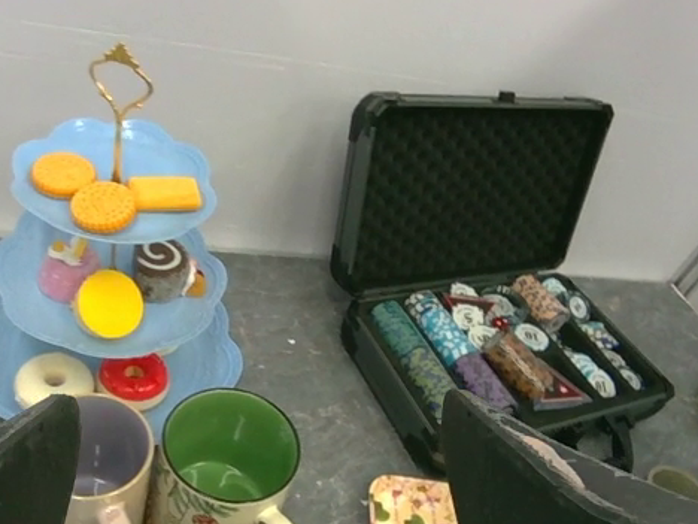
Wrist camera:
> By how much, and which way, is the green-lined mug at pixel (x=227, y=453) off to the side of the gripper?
Left 3.0 centimetres.
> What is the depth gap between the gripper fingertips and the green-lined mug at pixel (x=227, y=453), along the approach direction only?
18.6 centimetres.
